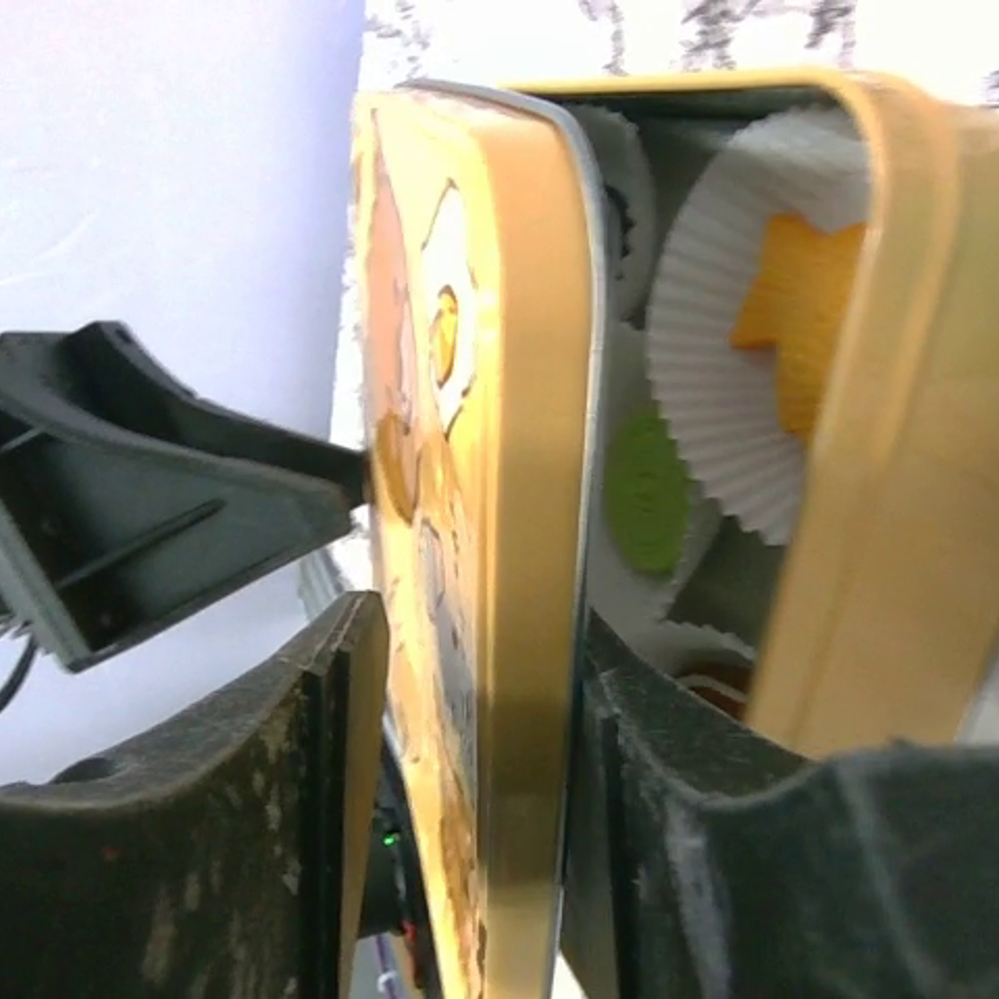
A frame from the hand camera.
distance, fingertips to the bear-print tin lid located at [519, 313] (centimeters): 7
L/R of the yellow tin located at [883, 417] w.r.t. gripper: right
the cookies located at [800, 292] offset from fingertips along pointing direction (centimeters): 5
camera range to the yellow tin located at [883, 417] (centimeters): 10
